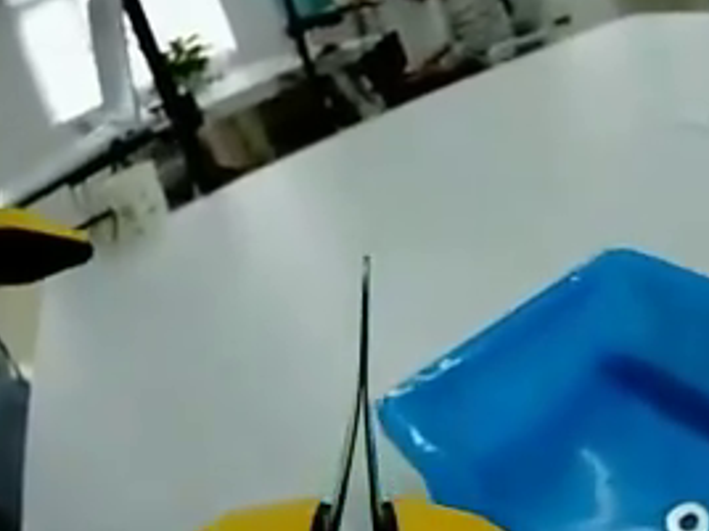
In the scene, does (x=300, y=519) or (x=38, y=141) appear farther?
(x=38, y=141)

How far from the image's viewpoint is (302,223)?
20.05 inches

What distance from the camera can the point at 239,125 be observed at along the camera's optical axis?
2860 mm

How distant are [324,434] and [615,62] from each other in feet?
2.217

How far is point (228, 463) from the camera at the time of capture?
0.831 feet

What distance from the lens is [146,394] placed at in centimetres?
32.8

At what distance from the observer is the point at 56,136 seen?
12.108 feet

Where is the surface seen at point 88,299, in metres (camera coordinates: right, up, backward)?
(-0.268, -0.038, -0.519)

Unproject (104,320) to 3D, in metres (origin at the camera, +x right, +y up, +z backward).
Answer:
(-0.219, -0.051, -0.455)

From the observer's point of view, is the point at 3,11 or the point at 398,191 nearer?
the point at 398,191

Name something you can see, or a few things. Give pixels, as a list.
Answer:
- tweezers [361,373]

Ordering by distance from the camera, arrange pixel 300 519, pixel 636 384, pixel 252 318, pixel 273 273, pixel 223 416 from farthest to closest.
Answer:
1. pixel 273 273
2. pixel 252 318
3. pixel 223 416
4. pixel 636 384
5. pixel 300 519

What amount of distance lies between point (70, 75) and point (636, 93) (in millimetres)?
4117

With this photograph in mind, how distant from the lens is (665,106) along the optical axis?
477 mm

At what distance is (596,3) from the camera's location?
8.762 feet

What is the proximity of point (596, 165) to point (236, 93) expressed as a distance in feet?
5.938

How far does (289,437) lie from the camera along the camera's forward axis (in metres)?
0.259

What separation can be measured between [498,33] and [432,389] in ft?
6.966
